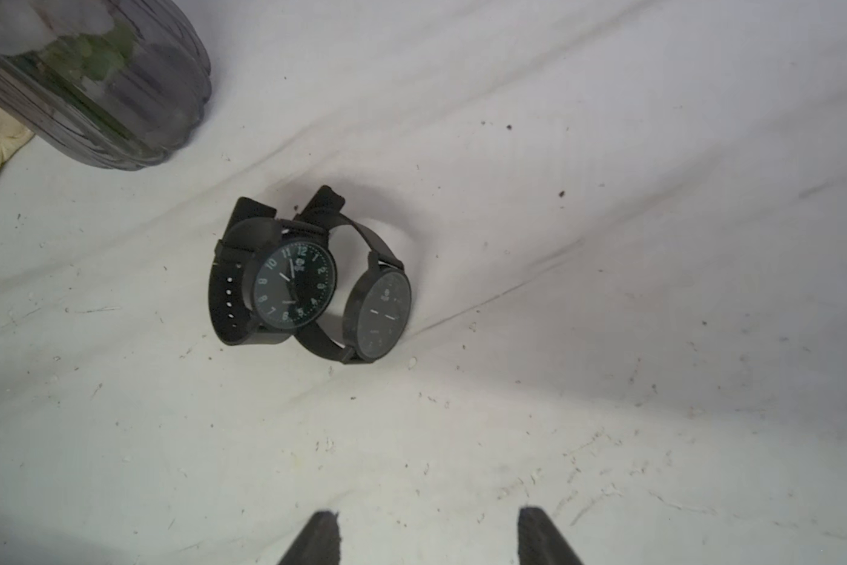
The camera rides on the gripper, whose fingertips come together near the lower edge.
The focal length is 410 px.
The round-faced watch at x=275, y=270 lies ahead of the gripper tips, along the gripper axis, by 89 mm.
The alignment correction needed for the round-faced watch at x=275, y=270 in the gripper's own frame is 61 mm left and 24 mm up.
